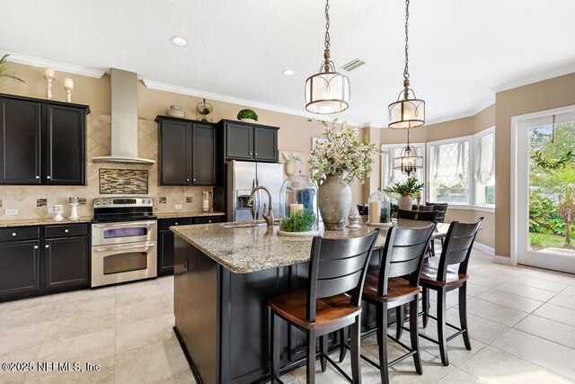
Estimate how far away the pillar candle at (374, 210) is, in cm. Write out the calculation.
Opposite edges: (374, 200), (374, 224)
Real size ~ 22.2 cm
Size in pixels = 224 - 200 = 24 px
Focal length ~ 270 px
Depth = focal length * real size / size in pixels = 270 * 22.2 / 24 = 249.8 cm
